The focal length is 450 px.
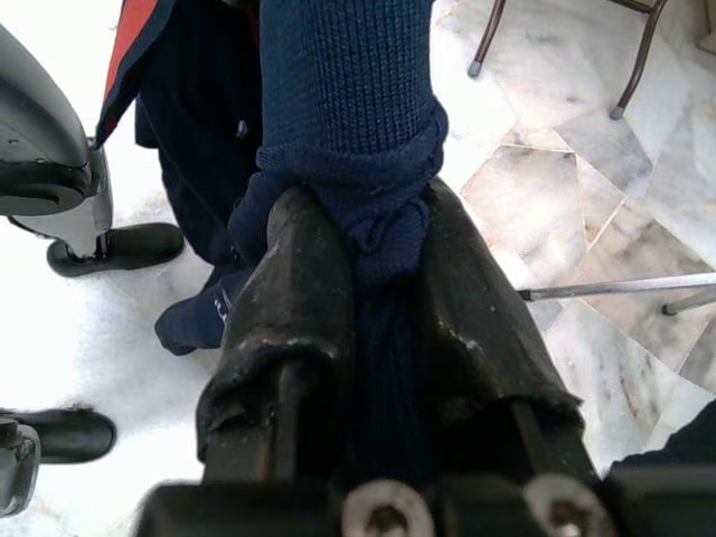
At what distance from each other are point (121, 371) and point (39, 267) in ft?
0.658

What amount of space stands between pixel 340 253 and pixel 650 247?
3.879 feet

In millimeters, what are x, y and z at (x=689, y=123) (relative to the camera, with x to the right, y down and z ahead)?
(862, -358, 1169)

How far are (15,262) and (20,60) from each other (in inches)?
19.89

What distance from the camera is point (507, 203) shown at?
37.22 inches

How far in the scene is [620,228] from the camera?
3.341 feet

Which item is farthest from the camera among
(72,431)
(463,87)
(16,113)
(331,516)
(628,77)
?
(628,77)

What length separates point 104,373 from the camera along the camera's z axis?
65.9 centimetres

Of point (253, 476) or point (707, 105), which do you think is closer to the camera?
point (253, 476)

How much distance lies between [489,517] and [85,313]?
753mm

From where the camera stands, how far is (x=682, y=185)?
1110 millimetres

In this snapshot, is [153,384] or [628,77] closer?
[153,384]

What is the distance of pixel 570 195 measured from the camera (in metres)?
0.997

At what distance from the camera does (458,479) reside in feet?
0.203

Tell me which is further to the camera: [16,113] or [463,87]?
[463,87]

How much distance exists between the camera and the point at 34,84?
291mm

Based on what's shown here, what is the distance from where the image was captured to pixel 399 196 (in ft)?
0.219

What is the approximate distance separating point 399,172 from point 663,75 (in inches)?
57.21

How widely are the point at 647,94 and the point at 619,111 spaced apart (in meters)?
0.150

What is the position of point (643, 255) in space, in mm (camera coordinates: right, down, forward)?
(649, -12, 1022)

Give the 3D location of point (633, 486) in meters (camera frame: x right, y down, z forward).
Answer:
(0.038, 0.031, 0.062)

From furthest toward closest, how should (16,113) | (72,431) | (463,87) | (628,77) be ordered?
(628,77)
(463,87)
(72,431)
(16,113)

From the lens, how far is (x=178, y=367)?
692 mm
